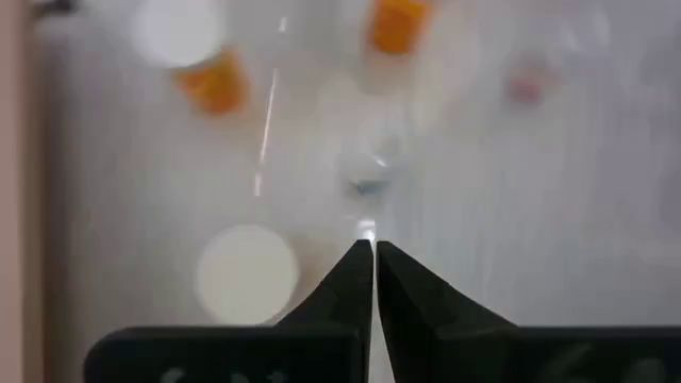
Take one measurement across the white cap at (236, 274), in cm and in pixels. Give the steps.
Physical span ≈ 4.6 cm
Edge pixels: (195, 274), (299, 274)
Apparent span = 299 - 195 = 104 px
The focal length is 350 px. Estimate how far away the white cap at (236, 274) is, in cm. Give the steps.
Depth = focal length · physical span / apparent span = 350 · 4.6 / 104 = 15.5 cm
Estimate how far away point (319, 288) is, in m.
0.072
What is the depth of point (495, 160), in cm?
24.5
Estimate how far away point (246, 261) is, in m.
0.157
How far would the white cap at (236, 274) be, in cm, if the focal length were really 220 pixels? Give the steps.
Depth = focal length · physical span / apparent span = 220 · 4.6 / 104 = 9.7 cm
